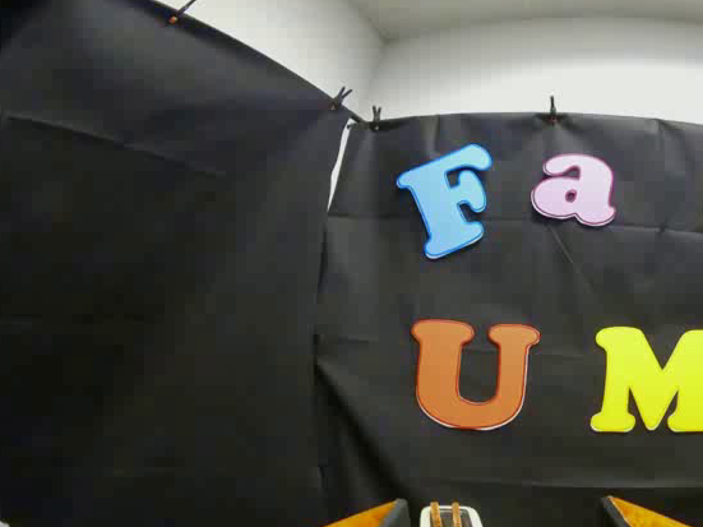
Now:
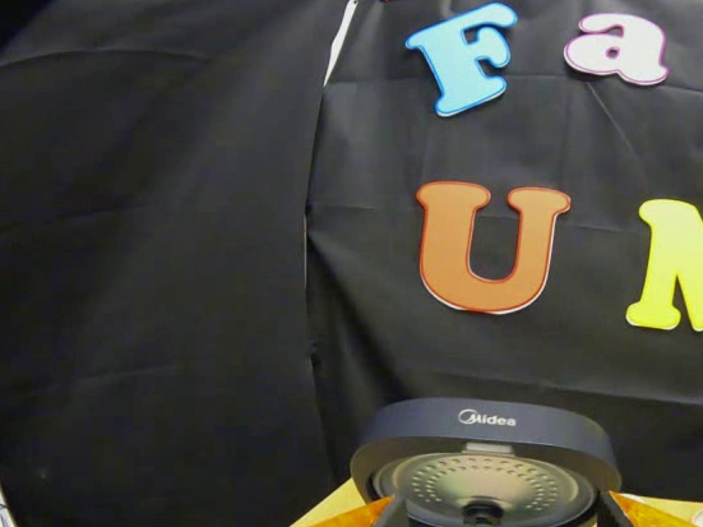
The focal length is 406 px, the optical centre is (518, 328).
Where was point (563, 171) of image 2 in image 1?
[532, 308]
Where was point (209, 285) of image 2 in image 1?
[232, 399]
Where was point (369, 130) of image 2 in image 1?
[365, 266]
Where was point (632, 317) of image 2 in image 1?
[595, 424]
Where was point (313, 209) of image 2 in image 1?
[320, 338]
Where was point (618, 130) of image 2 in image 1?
[575, 268]
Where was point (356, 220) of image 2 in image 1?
[357, 347]
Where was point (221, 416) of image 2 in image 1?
[240, 515]
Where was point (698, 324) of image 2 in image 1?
[650, 424]
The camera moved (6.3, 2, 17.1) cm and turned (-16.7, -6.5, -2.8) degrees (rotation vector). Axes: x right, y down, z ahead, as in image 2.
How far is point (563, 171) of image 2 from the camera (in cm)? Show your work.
In image 1: (532, 308)
Lens distortion: too large to triangulate
Depth by eye ≈ 74.6 cm
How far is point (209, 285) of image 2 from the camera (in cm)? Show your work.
In image 1: (232, 399)
Lens distortion: too large to triangulate
Depth by eye ≈ 62.0 cm
